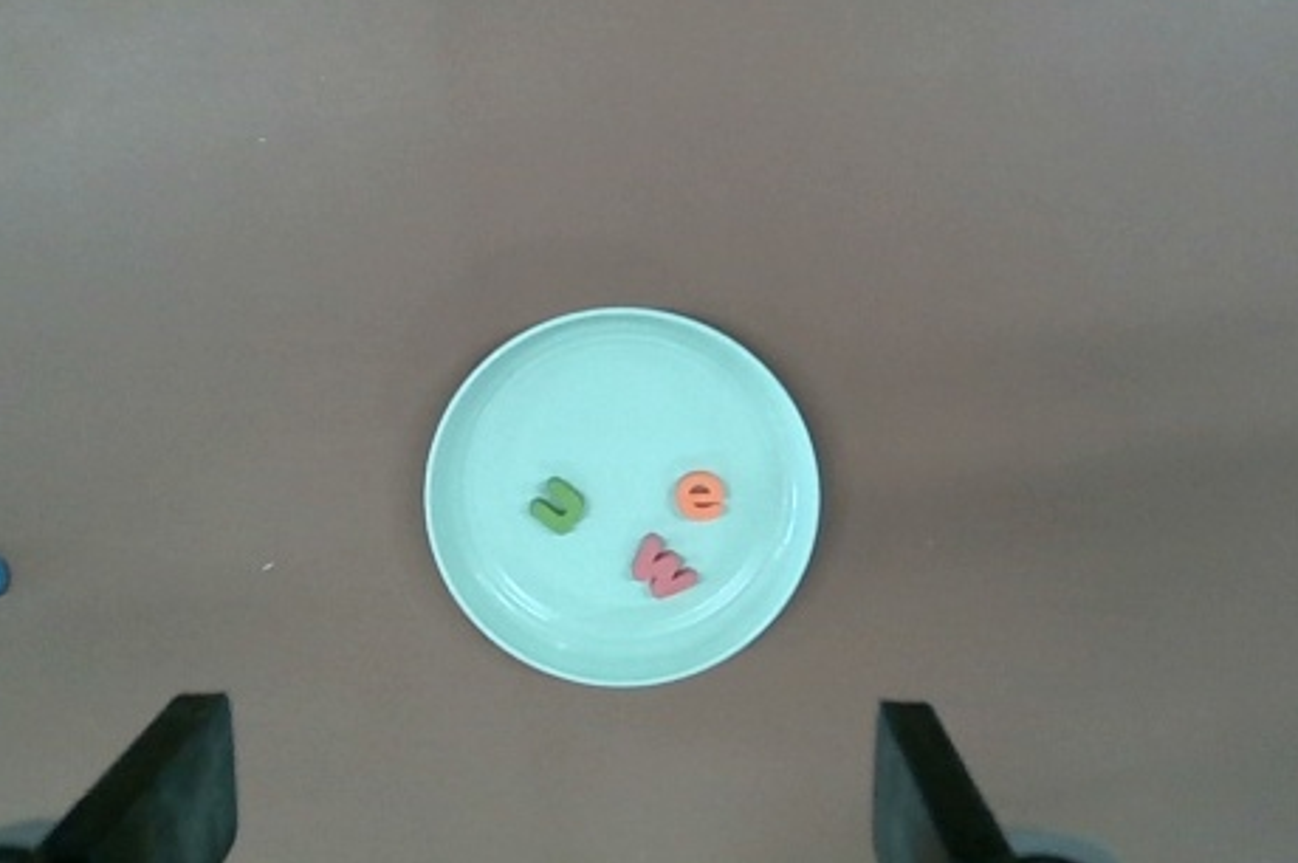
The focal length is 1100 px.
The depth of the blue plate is 0.56 m.
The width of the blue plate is 0.20 m.
